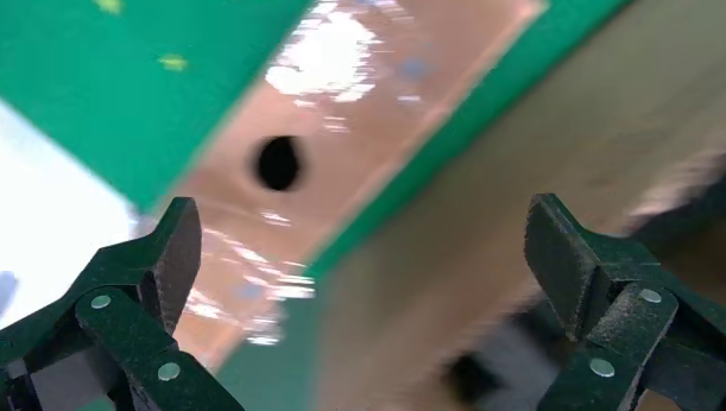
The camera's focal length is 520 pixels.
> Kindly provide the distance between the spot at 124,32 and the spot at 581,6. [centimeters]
Best guess: 33.3 cm.
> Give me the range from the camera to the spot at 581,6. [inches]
Close to 14.2 in.
